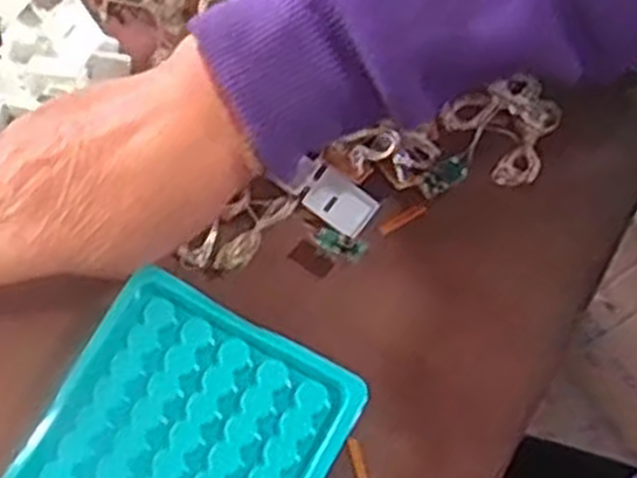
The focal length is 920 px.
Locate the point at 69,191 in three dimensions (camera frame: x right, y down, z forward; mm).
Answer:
(-86, -17, 310)

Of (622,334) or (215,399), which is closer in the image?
(215,399)

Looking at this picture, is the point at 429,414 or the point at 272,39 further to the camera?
the point at 429,414

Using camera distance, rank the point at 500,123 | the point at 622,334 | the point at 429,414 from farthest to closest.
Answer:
the point at 622,334, the point at 500,123, the point at 429,414

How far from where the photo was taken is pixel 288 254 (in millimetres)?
384

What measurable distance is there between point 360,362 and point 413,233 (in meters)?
0.064

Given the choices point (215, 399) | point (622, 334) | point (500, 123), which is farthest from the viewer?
point (622, 334)

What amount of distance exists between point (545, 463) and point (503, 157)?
0.778 ft

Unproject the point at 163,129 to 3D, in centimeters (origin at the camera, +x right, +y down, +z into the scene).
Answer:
(-5.3, -3.7, 30.8)

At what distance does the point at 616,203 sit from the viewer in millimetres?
413

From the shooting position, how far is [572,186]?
0.414 meters

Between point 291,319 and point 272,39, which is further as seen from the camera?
point 291,319

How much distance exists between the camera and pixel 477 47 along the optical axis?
0.981 feet

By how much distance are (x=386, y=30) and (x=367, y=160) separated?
0.096m

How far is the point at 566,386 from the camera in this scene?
45.53 inches

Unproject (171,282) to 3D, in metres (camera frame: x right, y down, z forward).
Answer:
(-0.054, 0.016, 0.332)

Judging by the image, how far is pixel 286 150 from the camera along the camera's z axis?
315 millimetres

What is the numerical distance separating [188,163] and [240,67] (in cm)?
3.6

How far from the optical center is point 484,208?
403 millimetres

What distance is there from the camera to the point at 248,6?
0.312 metres

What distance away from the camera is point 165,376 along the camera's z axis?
0.324 metres
